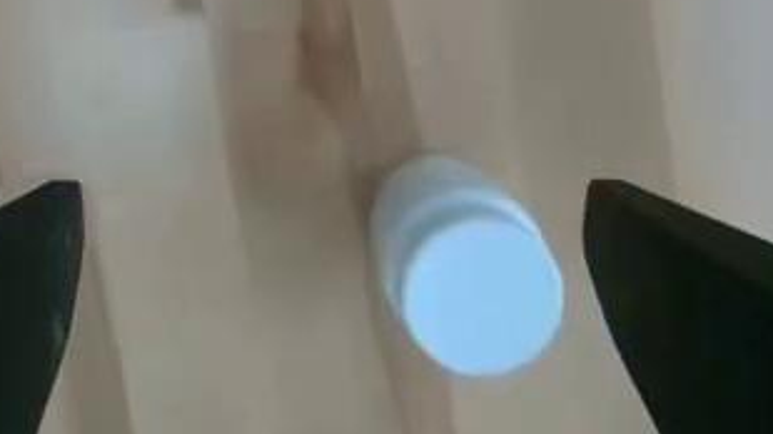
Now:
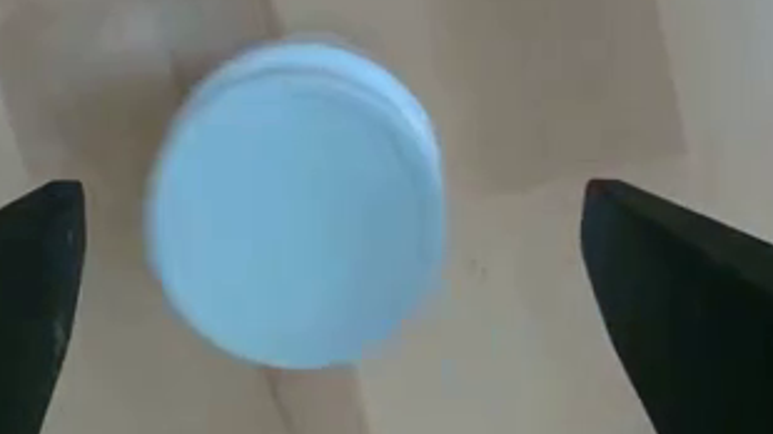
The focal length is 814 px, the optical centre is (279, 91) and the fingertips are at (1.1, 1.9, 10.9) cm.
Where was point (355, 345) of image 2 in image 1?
[497, 363]
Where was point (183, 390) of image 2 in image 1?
[333, 389]
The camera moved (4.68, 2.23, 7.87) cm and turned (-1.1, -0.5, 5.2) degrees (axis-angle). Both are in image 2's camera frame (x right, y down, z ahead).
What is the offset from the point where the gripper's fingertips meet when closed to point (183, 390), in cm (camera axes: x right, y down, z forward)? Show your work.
In image 1: (333, 389)
Lens distortion: small
Without the rotation = (333, 389) rotated by (1.1, 0.5, -5.2) degrees = (366, 365)
Disparity in x = 366 − 183 = 183 px
Pixels from centre = 366 − 279 = 87 px
Depth = (focal length × move right − pixels from centre × move ahead) ÷ disparity = (814 × 4.68 − 87 × 7.87) ÷ 183 = (3809.52 − 684.69) ÷ 183 = 3124.83 ÷ 183 = 17.1 cm
Right of the camera = (x − centre x) × depth ÷ focal length = (183 − 279) × 17.1 ÷ 814 = -2.0 cm
Down from the camera = (y − centre y) × depth ÷ focal length = (390 − 91) × 17.1 ÷ 814 = 6.3 cm
From the fingertips = (right, down, depth) − fingertips = (-2.0, 6.3, 17.1) − (1.1, 1.9, 10.9) = (-3.1, 4.4, 6.2) cm
Between the fingers? no
